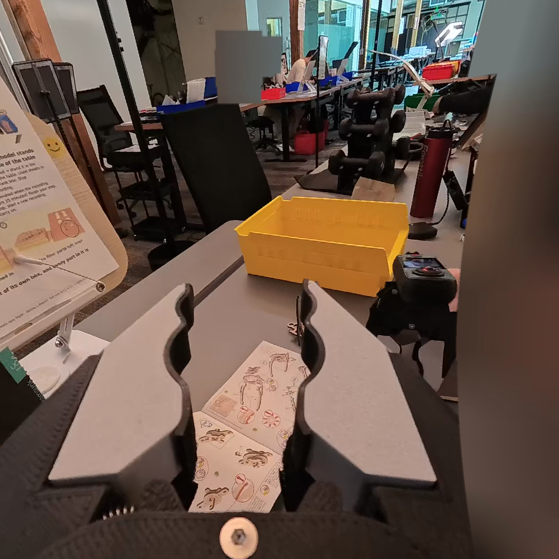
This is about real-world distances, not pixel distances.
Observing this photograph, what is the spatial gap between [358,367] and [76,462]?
7.0 centimetres

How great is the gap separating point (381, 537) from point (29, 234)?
445 millimetres

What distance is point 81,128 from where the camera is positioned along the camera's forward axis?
8.478 ft

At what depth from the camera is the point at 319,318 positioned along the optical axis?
0.355ft

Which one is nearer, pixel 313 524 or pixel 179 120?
pixel 313 524

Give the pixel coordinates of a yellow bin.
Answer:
(323, 240)

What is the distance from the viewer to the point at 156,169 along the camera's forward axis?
3967 millimetres

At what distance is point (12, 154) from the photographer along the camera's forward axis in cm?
35.7

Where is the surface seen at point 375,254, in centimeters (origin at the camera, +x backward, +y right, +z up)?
(-54.1, 15.1, 3.4)

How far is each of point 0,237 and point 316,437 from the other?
418 millimetres

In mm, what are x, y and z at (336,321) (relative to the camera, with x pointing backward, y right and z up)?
(-106, 18, -15)

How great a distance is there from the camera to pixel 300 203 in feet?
2.559

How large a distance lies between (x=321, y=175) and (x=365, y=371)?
4.538ft

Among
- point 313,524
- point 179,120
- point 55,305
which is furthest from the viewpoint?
point 179,120

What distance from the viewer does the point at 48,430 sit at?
0.208 feet

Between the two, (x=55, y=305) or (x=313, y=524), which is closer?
(x=313, y=524)

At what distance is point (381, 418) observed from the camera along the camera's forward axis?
0.239 ft

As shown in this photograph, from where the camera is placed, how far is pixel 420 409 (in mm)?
76
